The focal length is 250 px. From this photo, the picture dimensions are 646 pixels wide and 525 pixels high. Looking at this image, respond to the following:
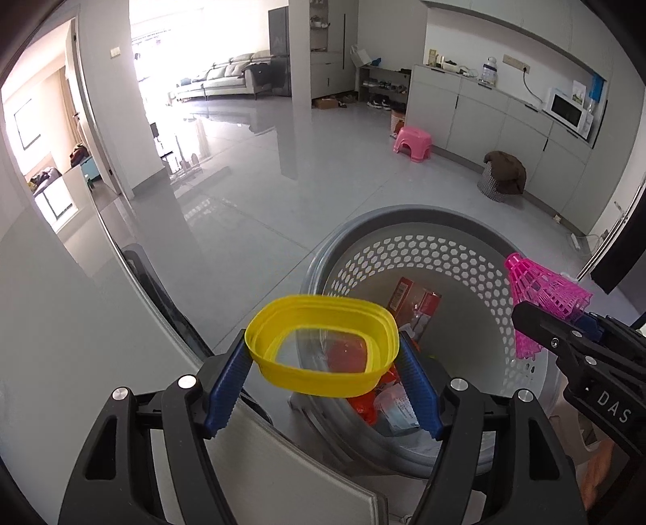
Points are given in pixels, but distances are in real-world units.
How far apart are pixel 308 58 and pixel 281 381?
137.73 inches

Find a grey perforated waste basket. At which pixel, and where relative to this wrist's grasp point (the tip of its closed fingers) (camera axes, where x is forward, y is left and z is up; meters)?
(428, 258), offset (0.167, -0.135, 0.050)

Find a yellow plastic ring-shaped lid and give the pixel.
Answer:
(323, 356)

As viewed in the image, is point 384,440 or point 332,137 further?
point 332,137

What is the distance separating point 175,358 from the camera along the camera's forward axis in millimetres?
132

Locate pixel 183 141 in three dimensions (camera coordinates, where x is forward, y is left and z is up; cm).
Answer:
(238.8, 171.6, 158.5)

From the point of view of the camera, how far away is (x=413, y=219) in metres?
0.260

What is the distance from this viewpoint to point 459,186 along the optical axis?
1642 mm

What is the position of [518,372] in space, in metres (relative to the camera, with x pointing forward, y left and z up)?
(0.192, -0.214, -0.112)

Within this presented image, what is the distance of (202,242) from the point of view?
129.0 centimetres

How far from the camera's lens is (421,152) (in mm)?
1793

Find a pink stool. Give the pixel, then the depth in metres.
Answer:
[412, 143], 1.784 metres

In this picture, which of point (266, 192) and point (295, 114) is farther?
point (295, 114)

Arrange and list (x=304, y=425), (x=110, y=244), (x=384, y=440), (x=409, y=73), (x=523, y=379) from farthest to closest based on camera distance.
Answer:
(x=409, y=73) > (x=304, y=425) > (x=110, y=244) > (x=523, y=379) > (x=384, y=440)

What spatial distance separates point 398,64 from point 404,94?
0.540m

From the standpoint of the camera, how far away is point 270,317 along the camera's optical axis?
0.404 feet

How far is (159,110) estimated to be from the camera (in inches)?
147.98

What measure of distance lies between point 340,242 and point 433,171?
1934 mm

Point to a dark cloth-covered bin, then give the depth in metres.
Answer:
(502, 175), 1.367 metres

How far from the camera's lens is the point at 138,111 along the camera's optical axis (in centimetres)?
125.6

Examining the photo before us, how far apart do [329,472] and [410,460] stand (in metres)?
0.051
